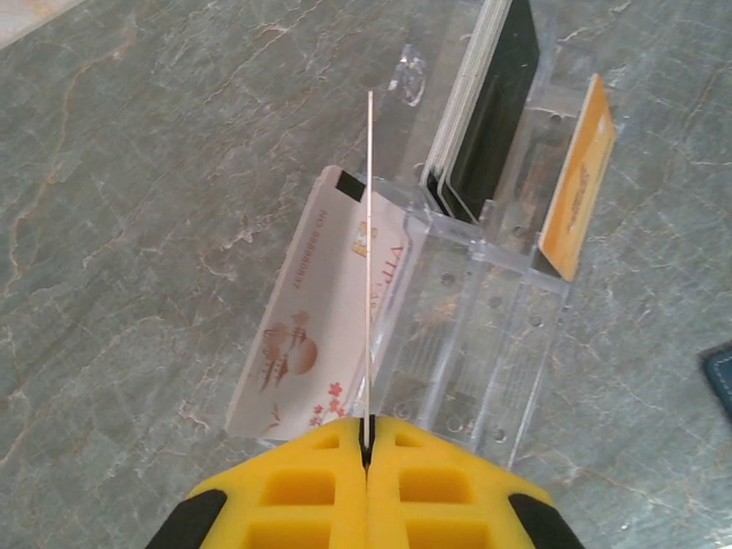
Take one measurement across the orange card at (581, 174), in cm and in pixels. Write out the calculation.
Actual size ≈ 8.8 cm
Edge pixels: (554, 267), (605, 92)
Apparent size = sqrt((605 - 554)^2 + (267 - 92)^2) = 182 px
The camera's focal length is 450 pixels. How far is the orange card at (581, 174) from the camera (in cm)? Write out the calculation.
Depth = focal length * actual size / apparent size = 450 * 8.8 / 182 = 21.8 cm
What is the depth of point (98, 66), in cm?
30.7
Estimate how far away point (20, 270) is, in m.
0.292
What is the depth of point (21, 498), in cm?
26.7
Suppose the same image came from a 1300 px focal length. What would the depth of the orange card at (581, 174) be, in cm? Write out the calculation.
Depth = focal length * actual size / apparent size = 1300 * 8.8 / 182 = 62.9 cm
